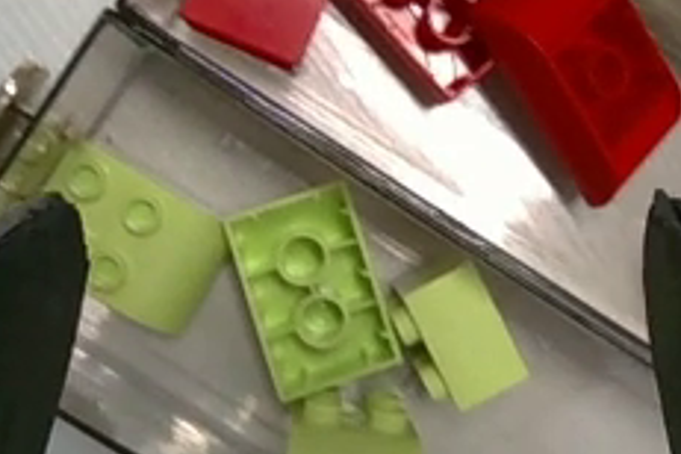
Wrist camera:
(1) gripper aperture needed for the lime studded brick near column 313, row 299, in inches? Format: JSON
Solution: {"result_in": 1.3}
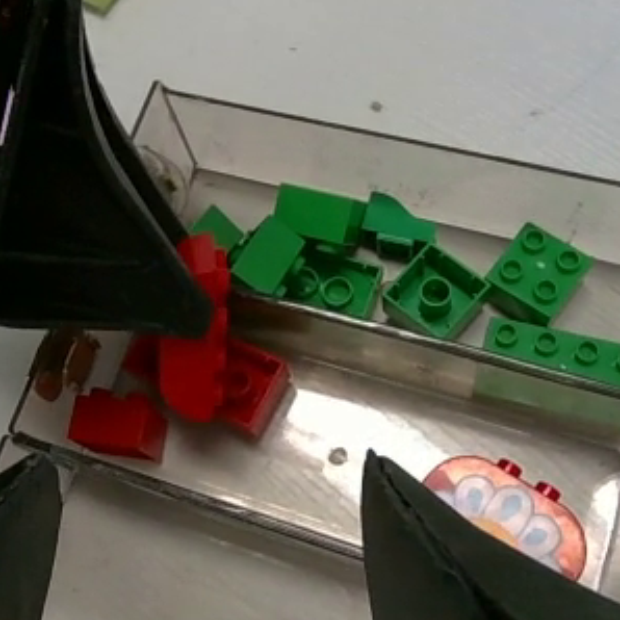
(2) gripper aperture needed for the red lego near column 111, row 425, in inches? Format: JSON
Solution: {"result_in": 0.9}
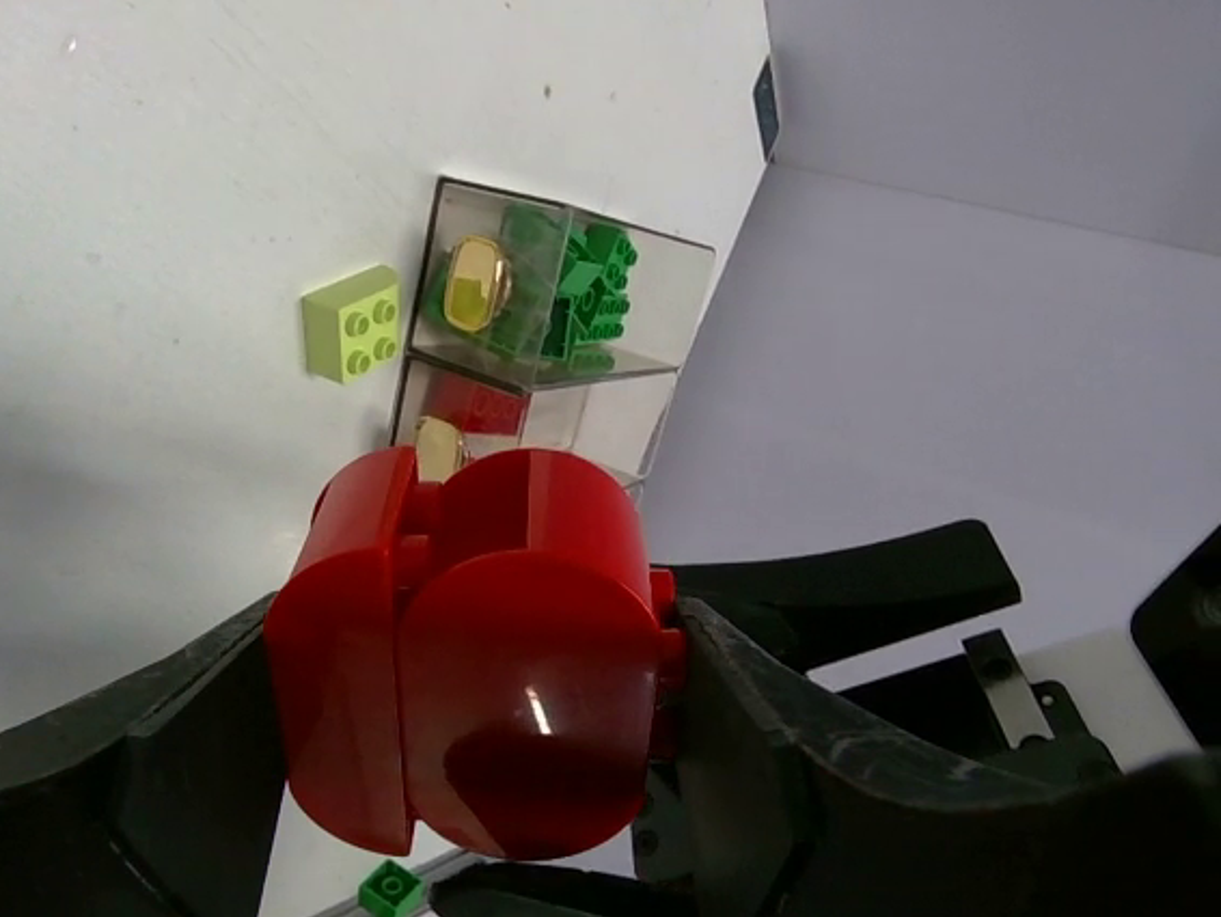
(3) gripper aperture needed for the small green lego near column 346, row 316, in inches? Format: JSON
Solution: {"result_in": 1.4}
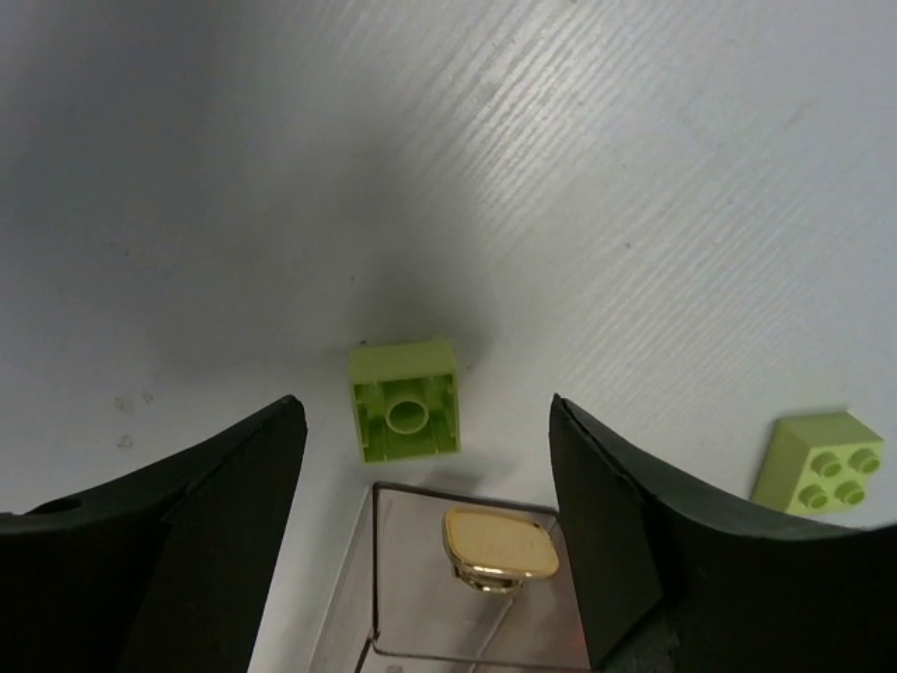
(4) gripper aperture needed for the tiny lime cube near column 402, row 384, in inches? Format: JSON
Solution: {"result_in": 1.2}
